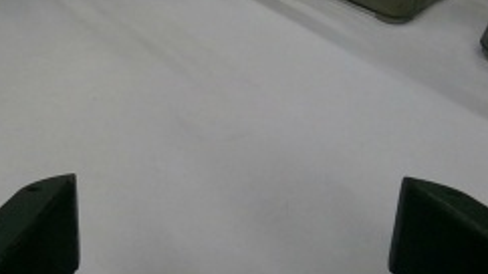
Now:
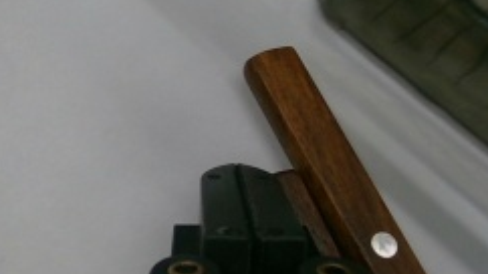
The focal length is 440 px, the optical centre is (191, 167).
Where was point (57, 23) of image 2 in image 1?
[287, 66]
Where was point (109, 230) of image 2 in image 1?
[361, 186]
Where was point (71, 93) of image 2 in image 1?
[309, 107]
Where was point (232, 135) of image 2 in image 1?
[436, 129]
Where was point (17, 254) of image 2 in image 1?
[297, 201]
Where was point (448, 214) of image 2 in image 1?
out of view
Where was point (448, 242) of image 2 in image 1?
out of view
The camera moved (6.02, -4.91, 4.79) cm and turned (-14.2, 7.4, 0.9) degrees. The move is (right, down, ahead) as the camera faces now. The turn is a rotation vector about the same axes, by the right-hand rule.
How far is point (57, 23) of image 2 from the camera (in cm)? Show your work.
Match in image 1: (287, 66)
Lens distortion: small
Corrected for the turn = (287, 66) rotated by (14.2, -7.4, -0.9) degrees = (232, -56)
Parallax in x = 232 − 57 = 175 px
Pixels from centre = 232 − 191 = 41 px
Depth = (focal length × move right − pixels from centre × move ahead) / parallax = (440 × 6.02 − 41 × 4.79) / 175 = (2648.8 − 196.39) / 175 = 2452.41 / 175 = 14.0 cm
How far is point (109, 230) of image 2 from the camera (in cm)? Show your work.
Match in image 1: (361, 186)
Lens distortion: small
Corrected for the turn = (361, 186) rotated by (14.2, -7.4, -0.9) degrees = (300, 75)
Parallax in x = 300 − 109 = 191 px
Pixels from centre = 300 − 191 = 109 px
Depth = (focal length × move right − pixels from centre × move ahead) / parallax = (440 × 6.02 − 109 × 4.79) / 191 = (2648.8 − 522.11) / 191 = 2126.69 / 191 = 11.1 cm
